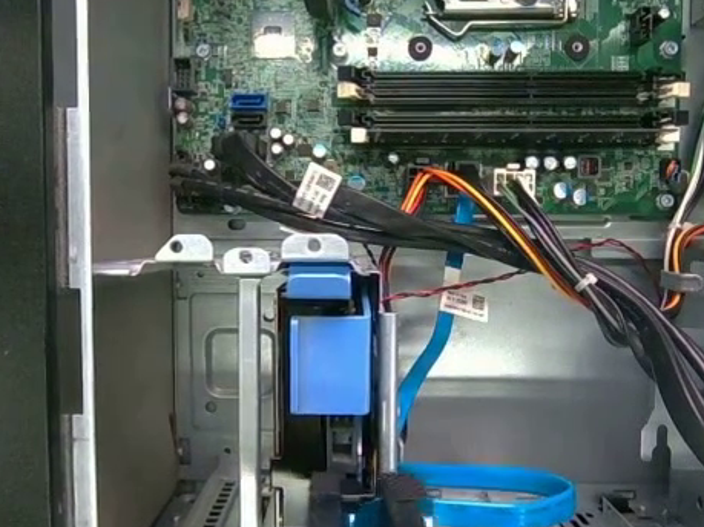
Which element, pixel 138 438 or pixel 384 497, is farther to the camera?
pixel 138 438

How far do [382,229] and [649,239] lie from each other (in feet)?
0.504

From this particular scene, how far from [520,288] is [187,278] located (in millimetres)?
173

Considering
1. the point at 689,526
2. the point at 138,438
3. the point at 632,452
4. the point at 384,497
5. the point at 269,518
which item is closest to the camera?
the point at 384,497

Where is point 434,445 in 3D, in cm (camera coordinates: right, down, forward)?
(4.4, 9.6, 32.3)

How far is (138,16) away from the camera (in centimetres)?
24.3

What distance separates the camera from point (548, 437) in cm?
32.3

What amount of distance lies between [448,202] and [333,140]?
2.49 inches

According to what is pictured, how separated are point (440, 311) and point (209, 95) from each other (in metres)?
0.154

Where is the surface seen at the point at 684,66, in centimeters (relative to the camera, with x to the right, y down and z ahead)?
(16.5, -9.8, 30.8)

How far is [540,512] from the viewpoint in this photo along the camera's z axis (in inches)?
6.46

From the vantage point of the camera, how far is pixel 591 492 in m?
0.322

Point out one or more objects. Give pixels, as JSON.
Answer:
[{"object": "blue data cable", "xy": [497, 513]}]

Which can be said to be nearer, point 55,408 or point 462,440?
point 55,408

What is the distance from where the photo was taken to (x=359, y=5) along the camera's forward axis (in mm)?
294

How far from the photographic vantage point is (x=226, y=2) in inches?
11.61

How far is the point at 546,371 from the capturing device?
322mm

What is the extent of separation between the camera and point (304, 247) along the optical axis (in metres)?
0.158
